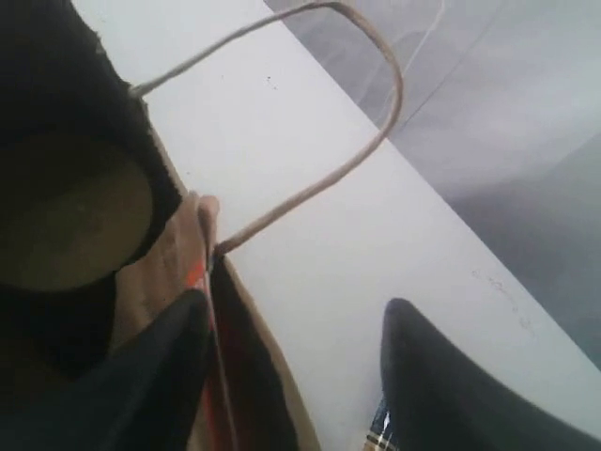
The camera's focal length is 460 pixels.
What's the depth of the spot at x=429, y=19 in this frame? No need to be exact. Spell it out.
Five hundred fifty-eight millimetres
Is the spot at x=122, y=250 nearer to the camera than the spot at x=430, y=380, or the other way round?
The spot at x=430, y=380
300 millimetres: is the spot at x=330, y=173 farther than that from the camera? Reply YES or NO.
YES
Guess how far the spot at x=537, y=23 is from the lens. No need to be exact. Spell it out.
Four hundred sixty-five millimetres
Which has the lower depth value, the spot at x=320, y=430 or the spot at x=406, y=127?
The spot at x=320, y=430
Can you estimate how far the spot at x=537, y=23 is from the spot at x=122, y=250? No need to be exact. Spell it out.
Four hundred forty-eight millimetres
